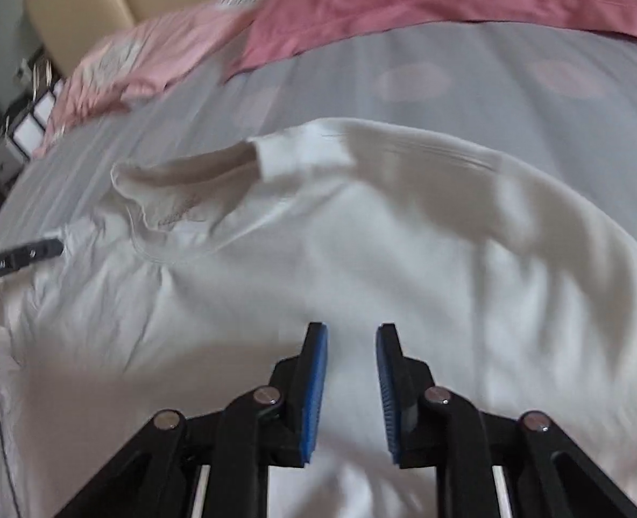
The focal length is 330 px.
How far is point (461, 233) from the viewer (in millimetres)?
174

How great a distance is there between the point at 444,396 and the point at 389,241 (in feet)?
0.407

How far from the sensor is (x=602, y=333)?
118 millimetres

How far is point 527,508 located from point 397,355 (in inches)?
2.38

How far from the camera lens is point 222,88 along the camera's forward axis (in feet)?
1.453

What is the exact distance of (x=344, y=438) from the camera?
0.473ft

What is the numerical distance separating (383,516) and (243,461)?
0.349ft

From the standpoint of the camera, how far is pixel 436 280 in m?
0.168

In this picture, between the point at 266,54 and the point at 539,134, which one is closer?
the point at 539,134

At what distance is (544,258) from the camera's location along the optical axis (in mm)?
147

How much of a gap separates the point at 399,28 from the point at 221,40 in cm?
30.3

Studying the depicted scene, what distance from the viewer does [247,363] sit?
185 mm

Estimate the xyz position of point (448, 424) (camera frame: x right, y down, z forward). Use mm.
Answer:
(29, 39, 66)

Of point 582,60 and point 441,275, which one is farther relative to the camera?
point 582,60

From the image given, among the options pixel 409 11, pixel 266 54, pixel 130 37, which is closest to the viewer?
pixel 409 11

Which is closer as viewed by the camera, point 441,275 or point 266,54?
point 441,275

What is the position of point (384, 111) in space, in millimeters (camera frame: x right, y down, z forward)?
(55, -129, 268)

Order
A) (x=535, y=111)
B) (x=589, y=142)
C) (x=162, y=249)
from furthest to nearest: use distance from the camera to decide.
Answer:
(x=162, y=249)
(x=535, y=111)
(x=589, y=142)

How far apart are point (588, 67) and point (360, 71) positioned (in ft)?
0.825

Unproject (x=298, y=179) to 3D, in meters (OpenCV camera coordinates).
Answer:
(-0.014, -0.053, 0.220)

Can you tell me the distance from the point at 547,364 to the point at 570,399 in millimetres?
22

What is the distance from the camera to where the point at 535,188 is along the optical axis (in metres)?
0.154

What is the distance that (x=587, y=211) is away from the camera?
5.29 inches
